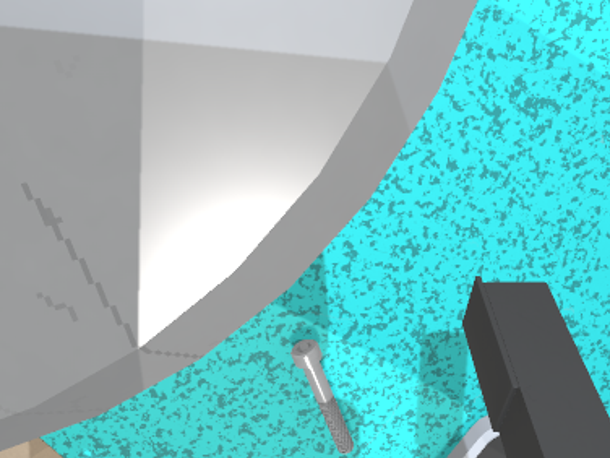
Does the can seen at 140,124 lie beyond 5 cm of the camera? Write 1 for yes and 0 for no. 0
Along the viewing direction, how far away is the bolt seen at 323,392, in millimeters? 152
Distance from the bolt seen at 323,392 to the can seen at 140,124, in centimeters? 13.9
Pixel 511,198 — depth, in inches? 5.7
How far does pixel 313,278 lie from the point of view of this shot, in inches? 5.8
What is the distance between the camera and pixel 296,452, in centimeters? 16.5
